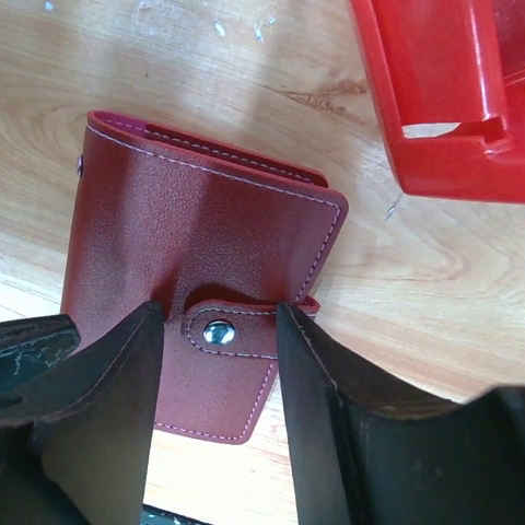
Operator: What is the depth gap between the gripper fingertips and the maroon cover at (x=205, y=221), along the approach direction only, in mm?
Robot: 14 mm forward.
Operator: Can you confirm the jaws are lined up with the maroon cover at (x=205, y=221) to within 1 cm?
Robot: no
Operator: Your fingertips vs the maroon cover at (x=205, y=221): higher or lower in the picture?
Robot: Lower.
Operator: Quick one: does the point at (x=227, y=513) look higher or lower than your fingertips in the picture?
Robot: Lower.
